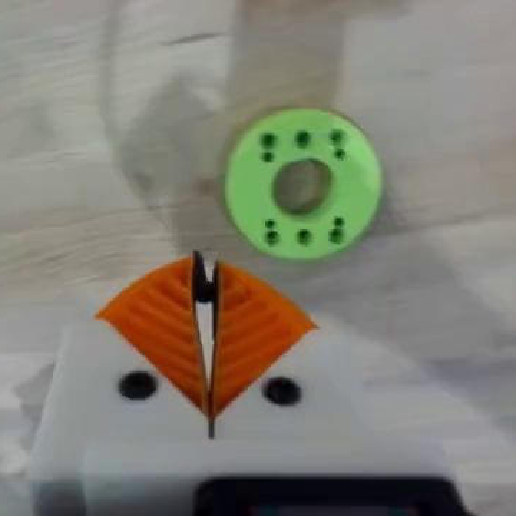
(1) Please work out how wide the green holed plastic disc at (297,135) is. Tell me briefly.
Solution: To fit around the green holed plastic disc at (297,135), the fingers should spread 8.9 centimeters.
